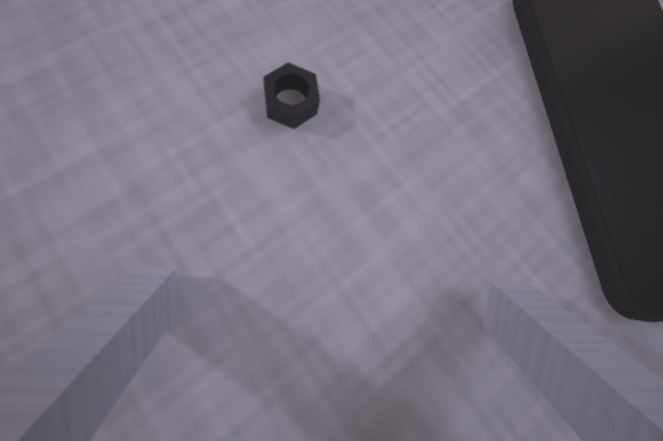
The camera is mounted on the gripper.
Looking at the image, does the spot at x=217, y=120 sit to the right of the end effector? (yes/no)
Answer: no
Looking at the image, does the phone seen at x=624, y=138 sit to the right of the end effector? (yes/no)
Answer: yes
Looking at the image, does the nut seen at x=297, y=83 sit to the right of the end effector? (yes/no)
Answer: no
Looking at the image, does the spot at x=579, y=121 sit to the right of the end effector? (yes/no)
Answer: yes
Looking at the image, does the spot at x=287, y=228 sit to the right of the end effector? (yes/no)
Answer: no
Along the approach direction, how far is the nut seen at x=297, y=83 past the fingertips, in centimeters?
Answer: 3.6 cm forward.
